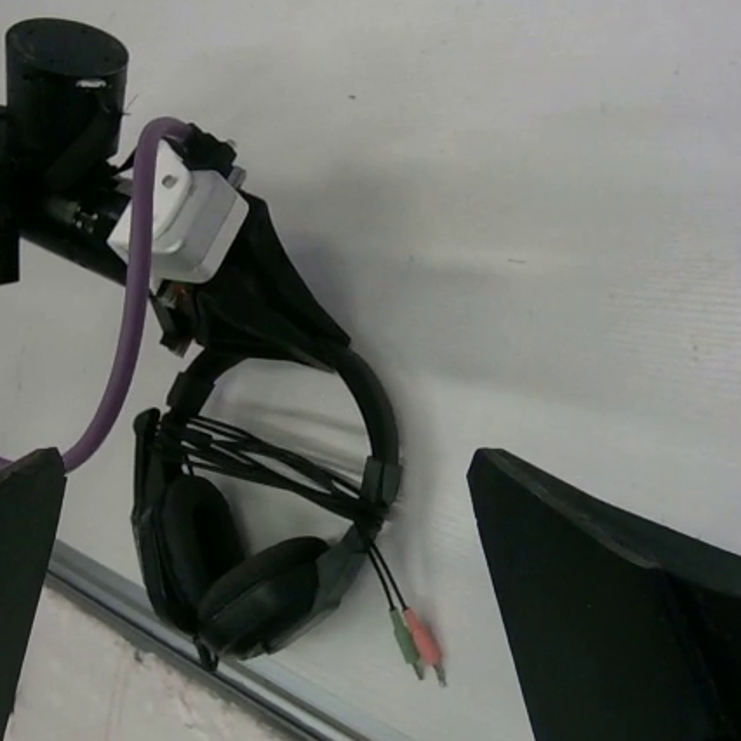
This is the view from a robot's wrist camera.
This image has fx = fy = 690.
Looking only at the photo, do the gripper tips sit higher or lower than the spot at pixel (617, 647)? Higher.
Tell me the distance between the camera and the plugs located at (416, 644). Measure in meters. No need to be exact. Roughly 0.37 metres.
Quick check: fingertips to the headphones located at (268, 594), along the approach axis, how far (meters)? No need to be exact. Roughly 0.07 metres.
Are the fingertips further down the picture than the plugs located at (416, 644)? No.
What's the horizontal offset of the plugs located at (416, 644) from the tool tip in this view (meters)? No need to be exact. 0.08 metres to the right.
